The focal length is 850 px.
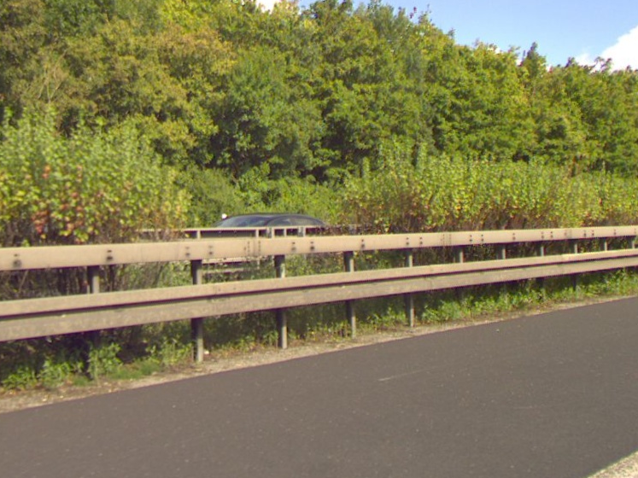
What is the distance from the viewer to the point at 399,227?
42.6 feet

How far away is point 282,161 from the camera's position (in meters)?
40.5

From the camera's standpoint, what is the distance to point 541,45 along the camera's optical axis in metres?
68.0

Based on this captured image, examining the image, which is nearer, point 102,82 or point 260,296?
point 260,296

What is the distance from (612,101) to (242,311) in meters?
60.5

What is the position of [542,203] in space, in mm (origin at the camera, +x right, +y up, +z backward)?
(3461, 568, -14555)

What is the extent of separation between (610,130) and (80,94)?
4480 centimetres

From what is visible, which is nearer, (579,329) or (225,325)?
(225,325)

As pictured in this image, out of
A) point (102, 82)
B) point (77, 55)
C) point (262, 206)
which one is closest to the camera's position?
point (102, 82)

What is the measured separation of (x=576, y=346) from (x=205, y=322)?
12.4 ft

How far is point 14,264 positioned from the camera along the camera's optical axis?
6.70 metres

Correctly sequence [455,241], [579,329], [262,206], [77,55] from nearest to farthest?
1. [579,329]
2. [455,241]
3. [77,55]
4. [262,206]

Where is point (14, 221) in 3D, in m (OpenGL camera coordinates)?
(-2.92, 0.15, -7.82)

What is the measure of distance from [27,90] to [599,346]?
876 inches

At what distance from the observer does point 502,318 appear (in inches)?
450

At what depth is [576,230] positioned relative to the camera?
50.9 ft

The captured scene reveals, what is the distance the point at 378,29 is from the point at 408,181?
32.8 metres

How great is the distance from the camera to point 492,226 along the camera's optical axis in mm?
14117

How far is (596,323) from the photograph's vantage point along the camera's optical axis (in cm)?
1138

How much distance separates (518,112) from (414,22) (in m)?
8.04

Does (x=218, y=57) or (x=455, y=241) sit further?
(x=218, y=57)

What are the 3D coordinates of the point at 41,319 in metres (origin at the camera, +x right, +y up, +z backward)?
(-2.24, -0.65, -6.65)

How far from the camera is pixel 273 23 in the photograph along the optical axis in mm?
39188
